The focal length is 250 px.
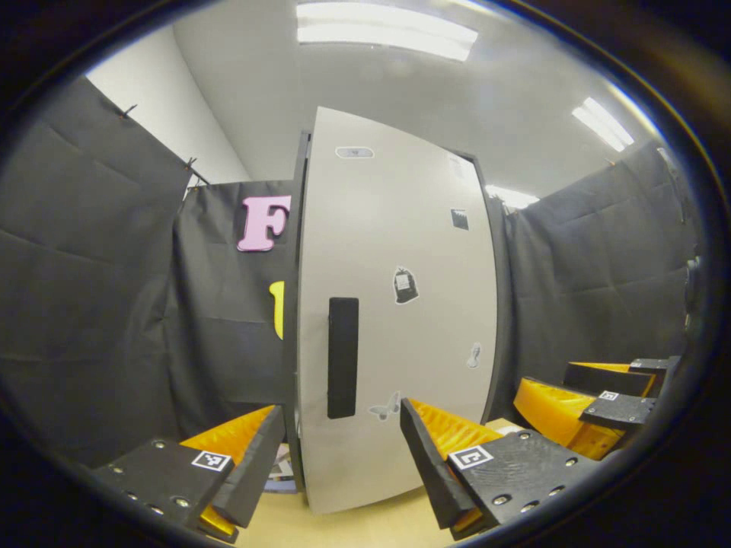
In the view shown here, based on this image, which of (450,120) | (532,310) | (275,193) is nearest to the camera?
(532,310)

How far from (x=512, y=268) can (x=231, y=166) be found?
294.0 centimetres

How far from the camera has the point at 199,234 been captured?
104.8 centimetres

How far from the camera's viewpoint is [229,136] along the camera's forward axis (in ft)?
6.78

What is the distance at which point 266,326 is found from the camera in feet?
3.28

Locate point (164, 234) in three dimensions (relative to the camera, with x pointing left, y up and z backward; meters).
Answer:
(1.002, 0.235, -0.910)

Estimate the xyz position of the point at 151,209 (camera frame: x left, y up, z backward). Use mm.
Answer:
(1014, 367, -800)

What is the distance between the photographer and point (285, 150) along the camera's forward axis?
96.71 inches

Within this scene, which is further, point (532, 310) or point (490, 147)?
point (490, 147)

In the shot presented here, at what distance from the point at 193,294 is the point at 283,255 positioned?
0.50m

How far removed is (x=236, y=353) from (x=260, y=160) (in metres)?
2.79

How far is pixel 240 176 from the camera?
2544 mm

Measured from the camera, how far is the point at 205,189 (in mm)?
1151

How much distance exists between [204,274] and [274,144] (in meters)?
2.22

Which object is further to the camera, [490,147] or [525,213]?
[490,147]

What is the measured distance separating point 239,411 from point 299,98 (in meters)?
2.71

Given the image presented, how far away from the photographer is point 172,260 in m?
0.95

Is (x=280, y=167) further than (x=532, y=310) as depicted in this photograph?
Yes

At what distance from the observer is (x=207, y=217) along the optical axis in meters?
1.09

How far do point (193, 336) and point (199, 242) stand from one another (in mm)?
546

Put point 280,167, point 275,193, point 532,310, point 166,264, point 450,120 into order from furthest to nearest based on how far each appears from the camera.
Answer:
point 280,167, point 450,120, point 275,193, point 532,310, point 166,264

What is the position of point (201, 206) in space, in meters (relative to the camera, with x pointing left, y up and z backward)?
(0.918, 0.447, -1.108)

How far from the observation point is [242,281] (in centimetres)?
103.8
